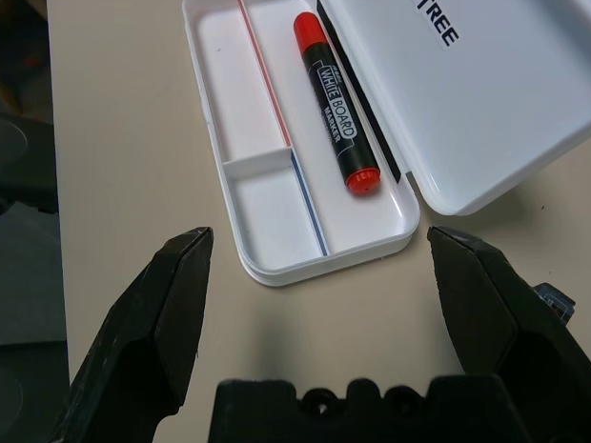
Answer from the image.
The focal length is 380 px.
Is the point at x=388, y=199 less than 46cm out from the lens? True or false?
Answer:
True
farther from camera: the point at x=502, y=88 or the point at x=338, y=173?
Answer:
The point at x=338, y=173
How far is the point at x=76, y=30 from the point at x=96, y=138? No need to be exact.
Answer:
9cm
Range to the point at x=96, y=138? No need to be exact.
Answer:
21cm
